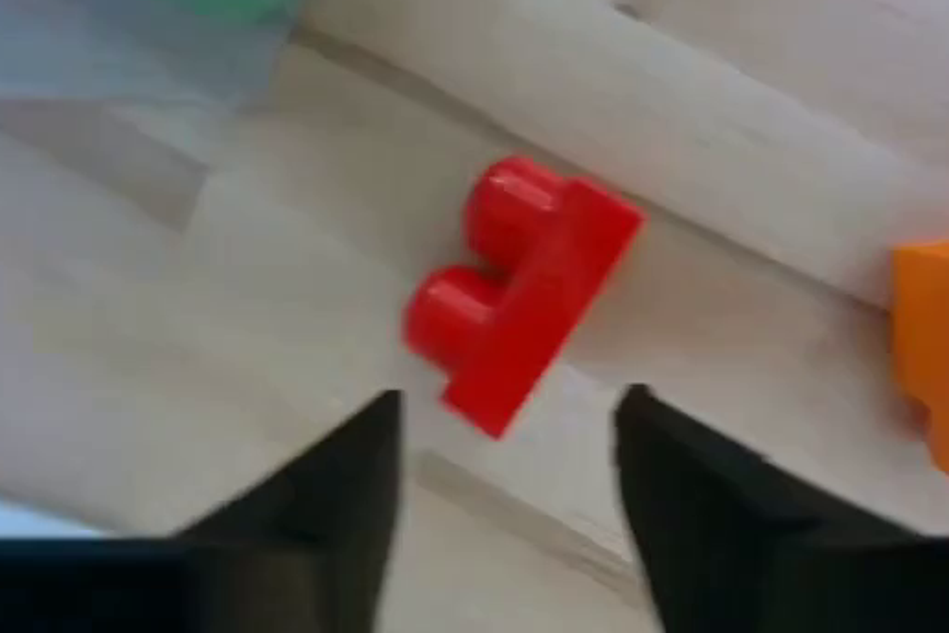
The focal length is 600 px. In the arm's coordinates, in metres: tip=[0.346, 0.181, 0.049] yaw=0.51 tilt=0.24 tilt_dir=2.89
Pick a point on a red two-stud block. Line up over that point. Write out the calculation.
Red two-stud block: pixel (519, 293)
Going straight down, the gripper lands at: (513, 378)
Gap right in the picture ≈ 0.001 m
Gap up in the picture ≈ 0.018 m
Picture right, in the arm's axes = (cos(yaw), sin(yaw)) = (cos(0.51), sin(0.51)) = (0.873, 0.488)
Picture up, in the arm's axes = (-sin(yaw), cos(yaw)) = (-0.488, 0.873)
Move = gap right × picture right + gap up × picture up = 0.001 × (0.873, 0.488) + 0.018 × (-0.488, 0.873) = (-0.008, 0.016) m
Target = tip + move = (0.346, 0.181) + (-0.008, 0.016) = (0.338, 0.197) m
Distance to move = √((-0.008)² + 0.016²) = 0.018 m
Lined up before moving (within 0.02 m)? 0.018 < 0.02, so yes
